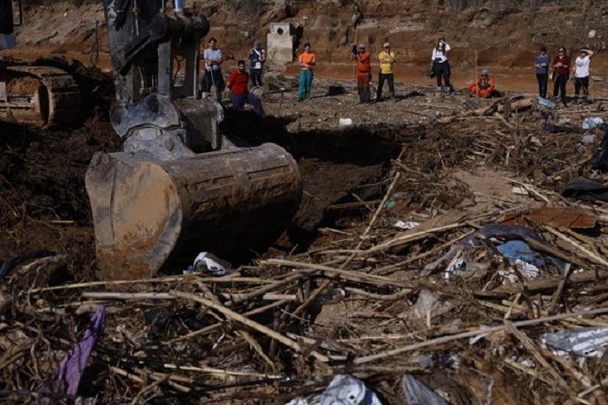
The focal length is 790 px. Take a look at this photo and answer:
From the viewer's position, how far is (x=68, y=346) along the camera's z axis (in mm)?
4211

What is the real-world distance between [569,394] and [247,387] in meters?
1.62

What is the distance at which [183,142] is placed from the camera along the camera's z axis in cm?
616

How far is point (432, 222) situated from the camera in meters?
6.81

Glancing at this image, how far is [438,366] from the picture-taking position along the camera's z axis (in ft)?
13.8

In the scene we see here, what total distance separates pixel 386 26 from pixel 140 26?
20729mm

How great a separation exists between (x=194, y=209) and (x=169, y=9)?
63.8 ft

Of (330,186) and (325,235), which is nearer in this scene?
(325,235)

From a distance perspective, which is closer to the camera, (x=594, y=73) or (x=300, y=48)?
(x=594, y=73)

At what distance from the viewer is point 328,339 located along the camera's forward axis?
14.6 feet

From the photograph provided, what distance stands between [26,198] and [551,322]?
476 cm

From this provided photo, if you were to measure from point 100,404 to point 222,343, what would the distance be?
82 cm

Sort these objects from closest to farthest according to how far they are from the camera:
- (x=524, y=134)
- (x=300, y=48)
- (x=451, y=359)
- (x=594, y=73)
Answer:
(x=451, y=359) → (x=524, y=134) → (x=594, y=73) → (x=300, y=48)

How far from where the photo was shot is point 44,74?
33.7ft

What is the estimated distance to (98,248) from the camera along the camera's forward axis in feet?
19.2

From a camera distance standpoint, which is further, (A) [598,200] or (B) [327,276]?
(A) [598,200]

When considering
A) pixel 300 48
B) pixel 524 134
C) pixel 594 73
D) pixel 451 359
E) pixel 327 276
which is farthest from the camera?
pixel 300 48

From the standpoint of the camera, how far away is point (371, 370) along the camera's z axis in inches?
162

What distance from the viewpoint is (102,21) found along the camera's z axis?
3241cm

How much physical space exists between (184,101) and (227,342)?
270cm

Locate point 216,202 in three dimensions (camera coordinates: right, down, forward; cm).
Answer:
(-61, 0, 557)

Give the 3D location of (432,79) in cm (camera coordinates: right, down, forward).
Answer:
(368, -350, 2262)

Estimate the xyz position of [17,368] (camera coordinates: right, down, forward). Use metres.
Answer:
(-1.50, 0.87, 4.16)
